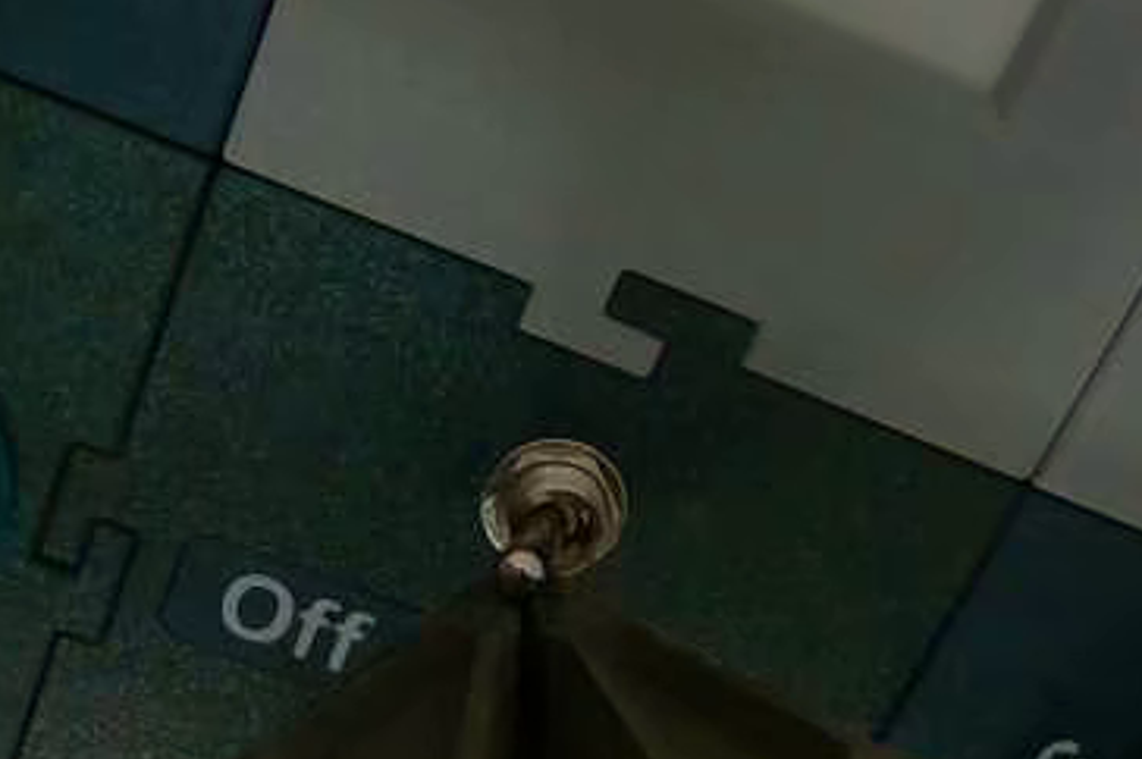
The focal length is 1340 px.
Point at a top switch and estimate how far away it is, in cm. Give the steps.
Location: (547, 503)
Endpoints: (478, 509), (625, 509)
Apparent size = 625 - 478 = 147 px
True size ≈ 1.6 cm
Distance = focal length × true size / apparent size = 1340 × 1.6 / 147 = 14.6 cm
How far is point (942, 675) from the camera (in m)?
0.157
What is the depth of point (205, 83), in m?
0.138
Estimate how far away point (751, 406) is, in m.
0.147
